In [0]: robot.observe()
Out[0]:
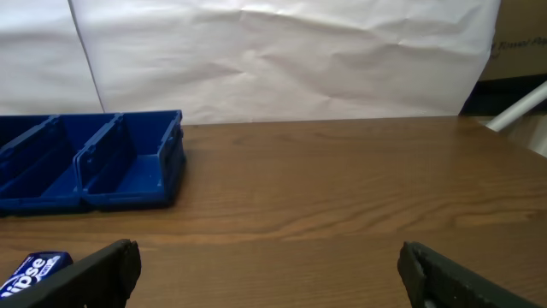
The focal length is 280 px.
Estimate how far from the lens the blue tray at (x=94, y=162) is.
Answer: 13.8 inches
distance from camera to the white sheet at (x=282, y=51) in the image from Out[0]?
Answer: 20.9 inches
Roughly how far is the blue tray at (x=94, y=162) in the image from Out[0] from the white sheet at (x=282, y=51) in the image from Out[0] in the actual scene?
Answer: 14.5 inches
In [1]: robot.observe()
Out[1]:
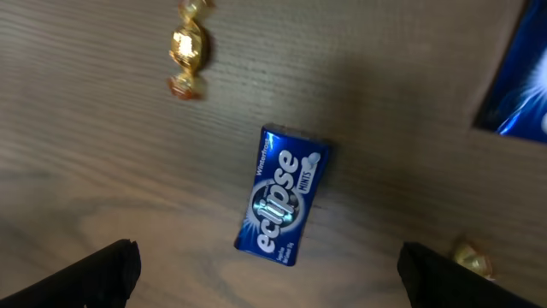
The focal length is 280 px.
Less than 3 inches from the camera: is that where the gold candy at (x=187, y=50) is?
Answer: no
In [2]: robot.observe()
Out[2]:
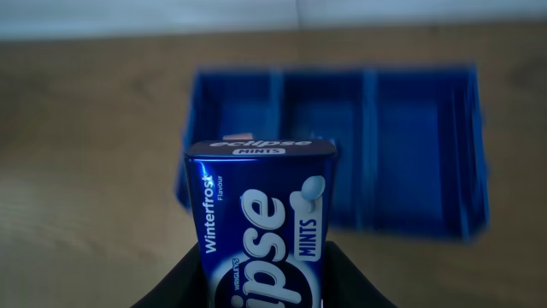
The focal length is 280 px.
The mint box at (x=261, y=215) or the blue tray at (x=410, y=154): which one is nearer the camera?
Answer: the mint box
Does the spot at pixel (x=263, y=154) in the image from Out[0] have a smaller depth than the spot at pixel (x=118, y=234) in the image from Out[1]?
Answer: no
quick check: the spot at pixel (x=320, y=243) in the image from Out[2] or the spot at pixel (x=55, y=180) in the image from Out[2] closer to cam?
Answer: the spot at pixel (x=320, y=243) in the image from Out[2]
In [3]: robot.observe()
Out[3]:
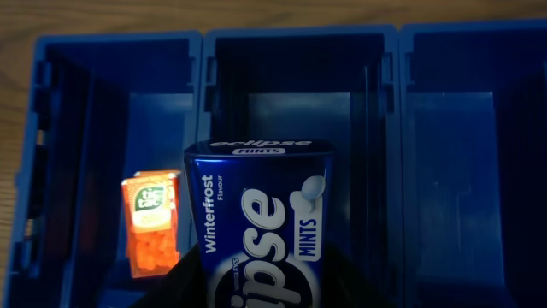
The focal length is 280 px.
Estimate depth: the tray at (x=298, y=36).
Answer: 5.7 inches
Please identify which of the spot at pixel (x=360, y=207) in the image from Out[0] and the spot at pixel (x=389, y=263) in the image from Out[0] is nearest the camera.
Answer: the spot at pixel (x=389, y=263) in the image from Out[0]
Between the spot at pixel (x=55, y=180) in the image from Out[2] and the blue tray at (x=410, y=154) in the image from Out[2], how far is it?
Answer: 19.6 inches
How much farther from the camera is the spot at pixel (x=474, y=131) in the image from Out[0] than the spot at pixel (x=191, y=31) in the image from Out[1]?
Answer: 17.2 inches
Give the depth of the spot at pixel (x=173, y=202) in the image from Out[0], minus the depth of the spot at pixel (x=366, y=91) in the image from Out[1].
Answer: 9.0 inches
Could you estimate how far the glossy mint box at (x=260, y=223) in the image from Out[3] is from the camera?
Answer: 2.7 inches
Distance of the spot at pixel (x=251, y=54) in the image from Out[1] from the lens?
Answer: 6.3 inches
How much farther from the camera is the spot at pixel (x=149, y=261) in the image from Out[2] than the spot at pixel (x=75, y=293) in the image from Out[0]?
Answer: 11.5 inches
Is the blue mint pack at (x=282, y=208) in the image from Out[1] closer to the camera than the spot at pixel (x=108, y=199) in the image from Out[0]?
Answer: yes
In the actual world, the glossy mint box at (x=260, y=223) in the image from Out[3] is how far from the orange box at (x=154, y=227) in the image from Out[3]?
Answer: 5.1 inches
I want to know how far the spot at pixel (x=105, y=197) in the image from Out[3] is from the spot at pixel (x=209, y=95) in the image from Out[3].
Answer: 4.5 inches
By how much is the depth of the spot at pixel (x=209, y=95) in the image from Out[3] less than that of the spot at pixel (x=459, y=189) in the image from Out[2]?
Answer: 5.2 inches
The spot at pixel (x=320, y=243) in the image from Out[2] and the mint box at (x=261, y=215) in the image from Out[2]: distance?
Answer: 0.6 inches
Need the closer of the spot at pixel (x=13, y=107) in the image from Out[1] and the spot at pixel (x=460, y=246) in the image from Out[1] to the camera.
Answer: the spot at pixel (x=460, y=246) in the image from Out[1]
